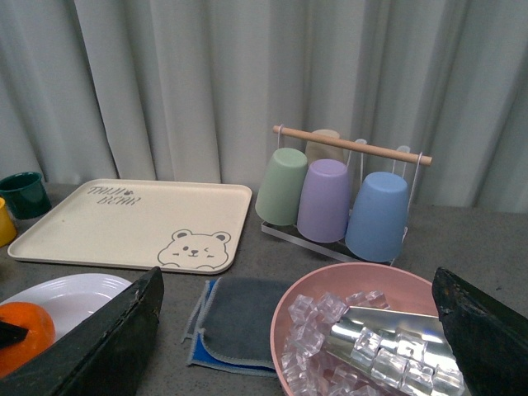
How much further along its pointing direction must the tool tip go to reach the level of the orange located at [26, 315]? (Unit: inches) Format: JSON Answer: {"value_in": 6.6}
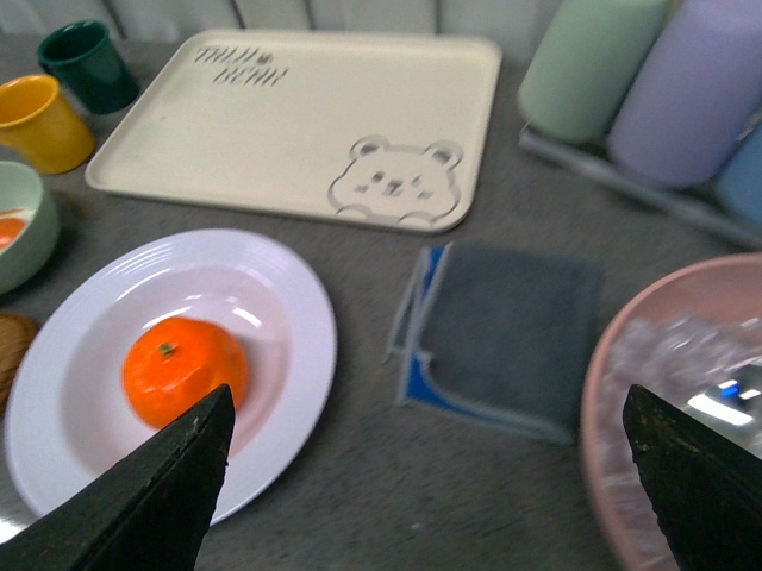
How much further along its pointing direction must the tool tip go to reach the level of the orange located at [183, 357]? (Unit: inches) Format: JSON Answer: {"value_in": 5.9}
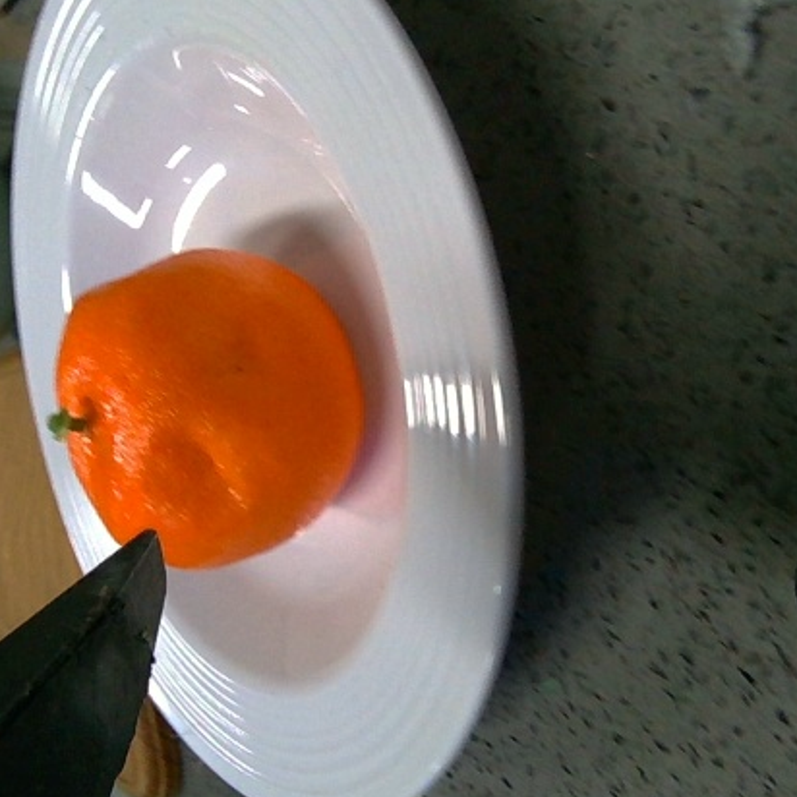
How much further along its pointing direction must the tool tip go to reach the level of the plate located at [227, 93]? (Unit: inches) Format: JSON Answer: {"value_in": 4.4}
